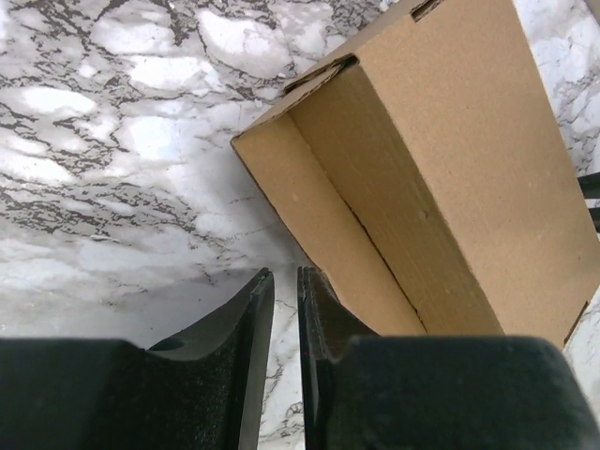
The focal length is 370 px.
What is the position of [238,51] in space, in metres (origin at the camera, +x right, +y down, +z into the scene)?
(-0.027, -0.074, 0.151)

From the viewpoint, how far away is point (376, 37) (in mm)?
115

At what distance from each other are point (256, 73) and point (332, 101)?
44mm

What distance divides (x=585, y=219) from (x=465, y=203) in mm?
100

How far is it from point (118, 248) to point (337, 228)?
87 mm

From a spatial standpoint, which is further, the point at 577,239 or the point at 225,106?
the point at 577,239

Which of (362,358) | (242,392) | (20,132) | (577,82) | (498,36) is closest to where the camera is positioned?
(362,358)

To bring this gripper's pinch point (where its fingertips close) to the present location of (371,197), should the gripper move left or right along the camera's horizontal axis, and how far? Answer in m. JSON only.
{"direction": "right", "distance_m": 0.036}

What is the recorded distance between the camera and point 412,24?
122 millimetres

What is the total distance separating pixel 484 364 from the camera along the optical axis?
32 mm

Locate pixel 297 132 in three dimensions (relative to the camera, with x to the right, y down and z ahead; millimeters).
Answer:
(-2, -40, 153)

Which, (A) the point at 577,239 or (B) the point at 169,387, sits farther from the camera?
(A) the point at 577,239

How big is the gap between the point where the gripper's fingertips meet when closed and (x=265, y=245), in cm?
1.9

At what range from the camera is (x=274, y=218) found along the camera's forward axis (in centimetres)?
16.3

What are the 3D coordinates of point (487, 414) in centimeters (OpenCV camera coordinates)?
(1.5, 1.5, 2.9)

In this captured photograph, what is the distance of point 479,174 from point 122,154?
0.445 ft

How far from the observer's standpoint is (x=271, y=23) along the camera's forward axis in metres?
0.157

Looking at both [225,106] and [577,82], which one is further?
[577,82]

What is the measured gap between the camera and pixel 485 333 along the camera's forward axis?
0.167m

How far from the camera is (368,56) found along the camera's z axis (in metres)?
0.114

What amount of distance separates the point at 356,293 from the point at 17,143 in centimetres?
13.6

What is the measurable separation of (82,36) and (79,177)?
48 mm

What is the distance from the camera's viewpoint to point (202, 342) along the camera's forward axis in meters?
0.074

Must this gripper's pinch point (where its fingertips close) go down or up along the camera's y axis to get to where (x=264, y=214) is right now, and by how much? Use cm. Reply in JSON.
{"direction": "up", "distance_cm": 2.5}

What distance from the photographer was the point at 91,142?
0.127 m

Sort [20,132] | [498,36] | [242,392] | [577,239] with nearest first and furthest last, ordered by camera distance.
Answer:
[242,392], [20,132], [498,36], [577,239]

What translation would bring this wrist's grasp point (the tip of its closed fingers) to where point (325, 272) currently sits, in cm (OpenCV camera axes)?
(1.6, -0.1, 0.1)
